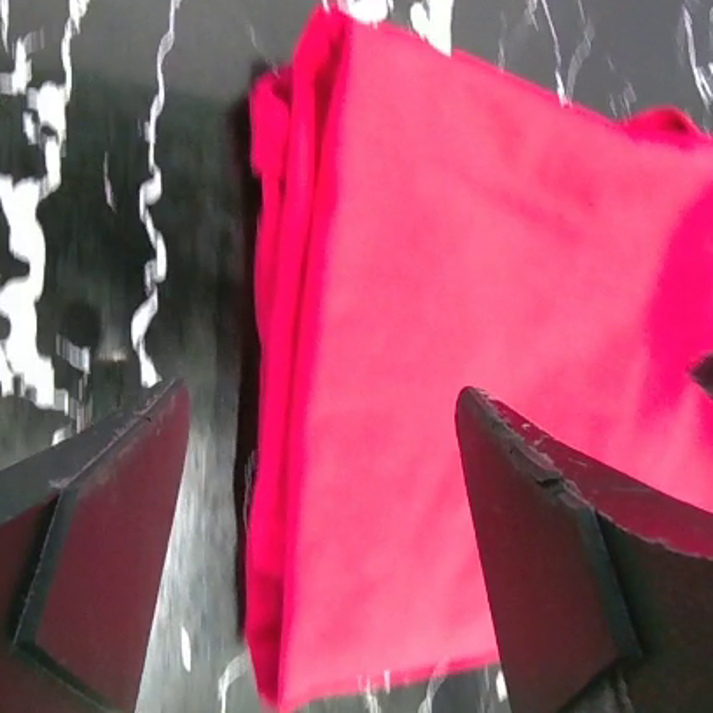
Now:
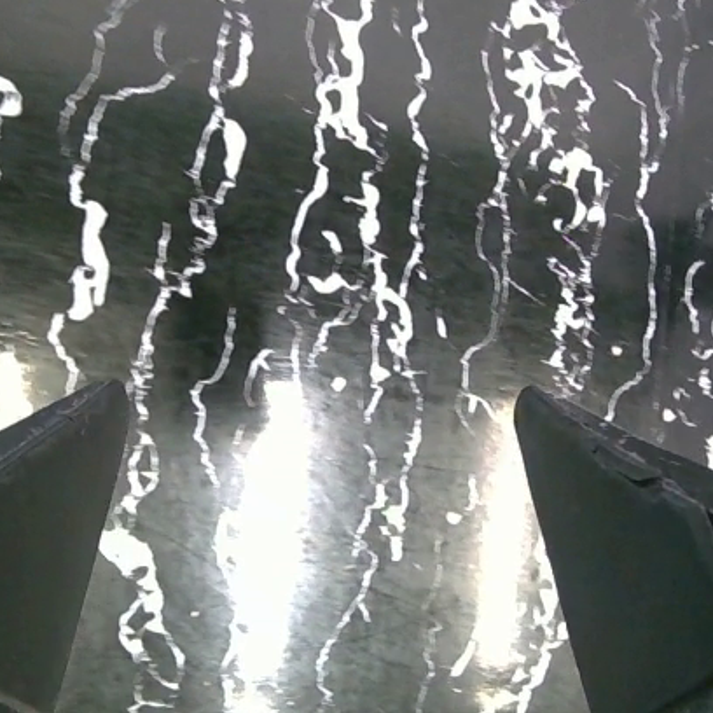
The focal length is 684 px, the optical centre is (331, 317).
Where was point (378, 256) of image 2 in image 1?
hidden
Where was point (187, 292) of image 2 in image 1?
out of view
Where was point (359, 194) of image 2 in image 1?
hidden
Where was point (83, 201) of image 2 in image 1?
out of view
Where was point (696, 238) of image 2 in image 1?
hidden
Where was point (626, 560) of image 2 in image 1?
on the gripper
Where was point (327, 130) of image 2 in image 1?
out of view
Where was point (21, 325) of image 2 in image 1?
out of view
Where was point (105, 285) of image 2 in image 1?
out of view
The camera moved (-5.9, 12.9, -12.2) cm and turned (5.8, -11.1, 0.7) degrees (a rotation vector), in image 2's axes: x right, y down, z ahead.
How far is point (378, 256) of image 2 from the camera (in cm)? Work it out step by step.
Same point in image 1: hidden, so can't triangulate
Depth ≈ 33.2 cm
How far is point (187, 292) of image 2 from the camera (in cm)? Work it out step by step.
Same point in image 1: out of view, so can't triangulate
Depth ≈ 31.0 cm
